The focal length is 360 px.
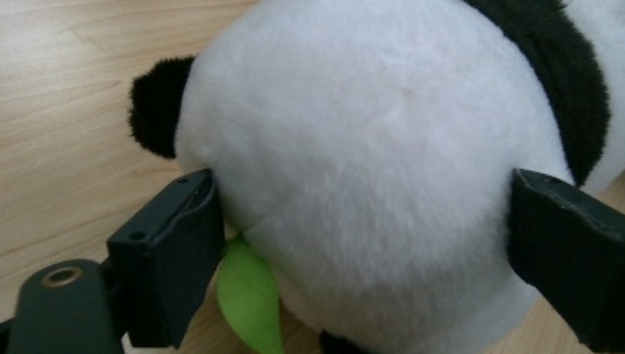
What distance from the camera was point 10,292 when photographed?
122 mm

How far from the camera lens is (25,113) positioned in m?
0.164

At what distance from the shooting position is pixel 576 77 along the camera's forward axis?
0.399ft

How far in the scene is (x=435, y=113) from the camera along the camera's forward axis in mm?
92

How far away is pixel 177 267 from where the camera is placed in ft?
0.239

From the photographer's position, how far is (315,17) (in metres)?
0.102

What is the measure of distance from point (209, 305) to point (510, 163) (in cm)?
11.6

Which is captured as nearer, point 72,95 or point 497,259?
point 497,259

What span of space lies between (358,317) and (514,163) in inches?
2.18

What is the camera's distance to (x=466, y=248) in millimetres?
89

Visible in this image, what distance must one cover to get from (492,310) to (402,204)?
0.039 m

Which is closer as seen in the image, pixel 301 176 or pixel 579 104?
pixel 301 176

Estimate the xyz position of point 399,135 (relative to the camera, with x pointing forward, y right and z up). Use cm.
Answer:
(8.8, 2.2, 1.0)

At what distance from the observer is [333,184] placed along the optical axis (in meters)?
0.088

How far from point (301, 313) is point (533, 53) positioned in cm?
11.1

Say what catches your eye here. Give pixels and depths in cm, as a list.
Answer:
- green felt leaf (251, 302): 8.7 cm

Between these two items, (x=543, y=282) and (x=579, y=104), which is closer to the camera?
(x=543, y=282)

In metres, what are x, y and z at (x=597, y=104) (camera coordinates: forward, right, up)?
(0.126, 0.104, 0.027)
